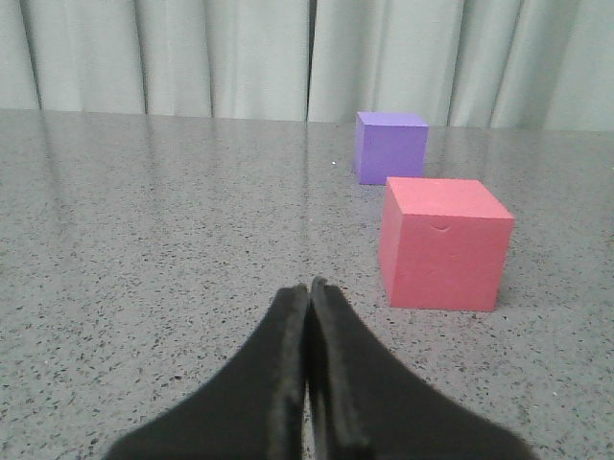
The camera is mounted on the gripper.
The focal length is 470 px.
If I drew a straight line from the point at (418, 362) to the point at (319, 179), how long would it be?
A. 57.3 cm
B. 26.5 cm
B. 26.5 cm
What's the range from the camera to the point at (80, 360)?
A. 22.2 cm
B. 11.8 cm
A. 22.2 cm
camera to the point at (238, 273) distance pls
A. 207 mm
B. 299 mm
B. 299 mm
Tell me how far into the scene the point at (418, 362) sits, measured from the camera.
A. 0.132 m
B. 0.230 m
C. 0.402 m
B. 0.230 m
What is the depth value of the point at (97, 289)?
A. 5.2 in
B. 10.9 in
B. 10.9 in
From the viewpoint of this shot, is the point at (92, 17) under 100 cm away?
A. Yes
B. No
A. Yes
